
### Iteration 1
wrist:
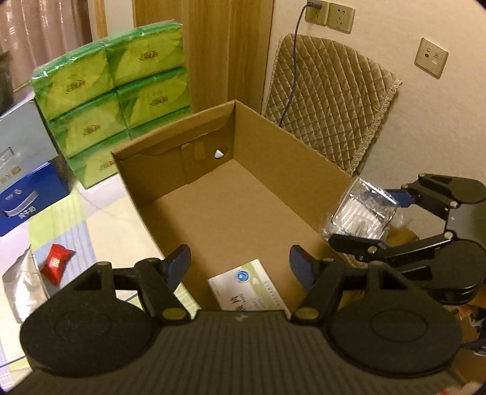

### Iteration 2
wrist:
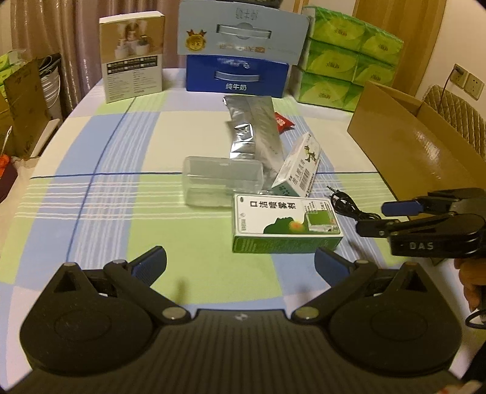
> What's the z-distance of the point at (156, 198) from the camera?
From the look of it, the point at (156, 198) is 10.3 inches from the camera.
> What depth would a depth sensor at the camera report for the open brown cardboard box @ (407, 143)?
The distance from the camera to the open brown cardboard box @ (407, 143) comes out to 11.2 inches.
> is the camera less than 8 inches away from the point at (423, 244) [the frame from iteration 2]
Yes.
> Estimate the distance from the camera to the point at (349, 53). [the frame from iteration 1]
The point at (349, 53) sits 20.0 inches from the camera.
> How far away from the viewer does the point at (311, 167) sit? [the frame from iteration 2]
The depth of the point at (311, 167) is 11.7 inches.
